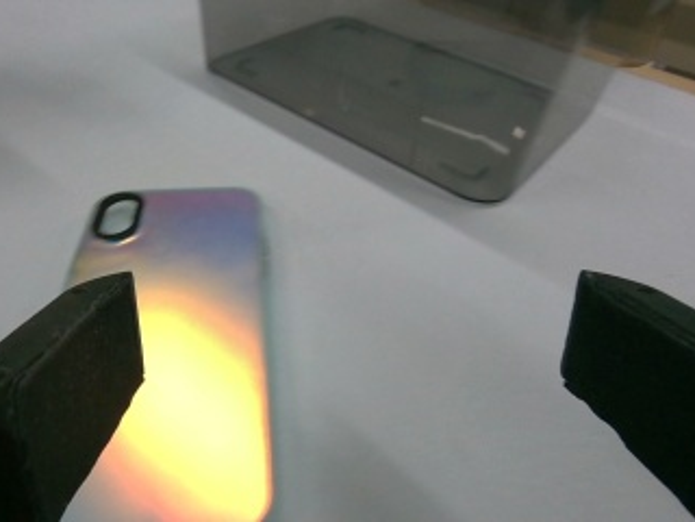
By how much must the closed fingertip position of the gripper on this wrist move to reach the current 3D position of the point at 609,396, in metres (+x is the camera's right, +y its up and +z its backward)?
(0.046, -0.017, 0.027)

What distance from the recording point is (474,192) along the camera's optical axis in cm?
23.8

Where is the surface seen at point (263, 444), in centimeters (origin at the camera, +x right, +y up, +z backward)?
(-2.5, -5.4, -13.8)

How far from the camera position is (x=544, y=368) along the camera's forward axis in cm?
17.7

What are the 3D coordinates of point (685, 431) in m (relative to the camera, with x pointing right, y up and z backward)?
(0.049, -0.025, -0.073)

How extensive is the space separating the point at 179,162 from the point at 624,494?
0.23 metres

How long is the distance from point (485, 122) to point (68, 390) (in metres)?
0.21

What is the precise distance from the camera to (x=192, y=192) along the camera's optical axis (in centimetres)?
21.1

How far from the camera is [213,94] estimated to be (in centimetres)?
29.4

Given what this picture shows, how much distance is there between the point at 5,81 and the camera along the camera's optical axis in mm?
278

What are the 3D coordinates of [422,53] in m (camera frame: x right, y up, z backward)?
(0.036, 0.102, -0.235)

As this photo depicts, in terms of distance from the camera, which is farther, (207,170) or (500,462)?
(207,170)

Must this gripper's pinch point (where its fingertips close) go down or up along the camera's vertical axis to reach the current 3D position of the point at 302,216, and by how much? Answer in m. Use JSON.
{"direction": "up", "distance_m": 0.027}

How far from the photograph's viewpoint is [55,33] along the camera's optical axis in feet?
1.10

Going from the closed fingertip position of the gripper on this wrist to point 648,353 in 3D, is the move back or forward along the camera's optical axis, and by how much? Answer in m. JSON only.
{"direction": "back", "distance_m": 0.035}

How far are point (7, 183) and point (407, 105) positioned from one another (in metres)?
0.20

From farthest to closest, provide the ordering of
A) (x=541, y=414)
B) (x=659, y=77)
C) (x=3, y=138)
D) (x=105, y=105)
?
1. (x=659, y=77)
2. (x=105, y=105)
3. (x=3, y=138)
4. (x=541, y=414)

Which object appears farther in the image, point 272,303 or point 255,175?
point 255,175

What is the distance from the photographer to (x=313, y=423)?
0.494 feet

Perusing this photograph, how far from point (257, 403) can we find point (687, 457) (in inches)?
4.26

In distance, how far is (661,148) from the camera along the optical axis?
0.30 meters

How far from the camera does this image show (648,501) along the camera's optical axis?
147 millimetres

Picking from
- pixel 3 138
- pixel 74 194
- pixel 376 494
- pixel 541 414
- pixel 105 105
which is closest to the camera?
pixel 376 494

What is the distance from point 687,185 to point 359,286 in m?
0.21

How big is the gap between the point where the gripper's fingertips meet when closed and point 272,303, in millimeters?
76

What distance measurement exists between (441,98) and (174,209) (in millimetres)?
137

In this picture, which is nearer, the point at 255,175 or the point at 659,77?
the point at 255,175
